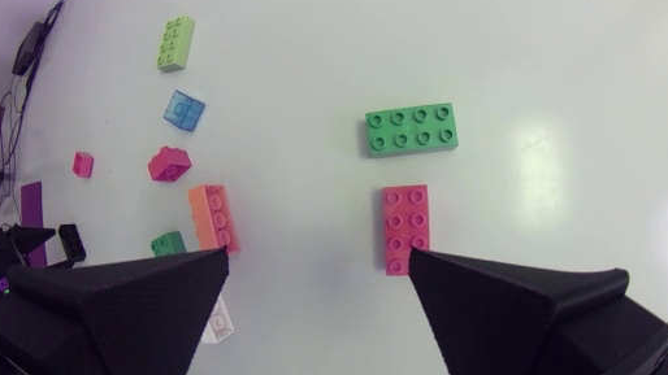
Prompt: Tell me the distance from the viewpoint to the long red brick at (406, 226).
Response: 0.197 metres

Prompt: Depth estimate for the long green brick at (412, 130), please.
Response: 0.198 metres

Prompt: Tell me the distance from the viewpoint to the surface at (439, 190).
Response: 0.210 metres

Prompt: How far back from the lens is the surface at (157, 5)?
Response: 0.304 metres

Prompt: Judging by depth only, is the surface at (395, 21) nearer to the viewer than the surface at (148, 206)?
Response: Yes

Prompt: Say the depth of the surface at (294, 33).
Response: 0.243 metres

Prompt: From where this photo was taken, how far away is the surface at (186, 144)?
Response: 0.273 metres

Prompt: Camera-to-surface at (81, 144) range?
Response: 0.344 metres

